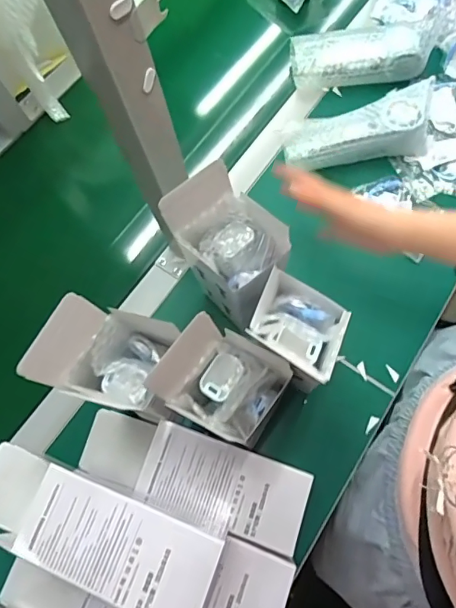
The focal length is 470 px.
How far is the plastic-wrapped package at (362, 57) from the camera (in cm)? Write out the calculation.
Endpoints: (290, 63), (432, 50)
Actual size ≈ 21.4 cm
Size in pixels = √((432 − 290)² + (63 − 50)²) = 143 px
Depth = focal length × actual size / size in pixels = 470 × 21.4 / 143 = 70.3 cm
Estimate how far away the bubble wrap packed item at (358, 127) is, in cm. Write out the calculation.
Endpoints: (285, 163), (427, 113)
Actual size ≈ 20.9 cm
Size in pixels = √((427 − 285)² + (163 − 113)²) = 151 px
Depth = focal length × actual size / size in pixels = 470 × 20.9 / 151 = 65.1 cm
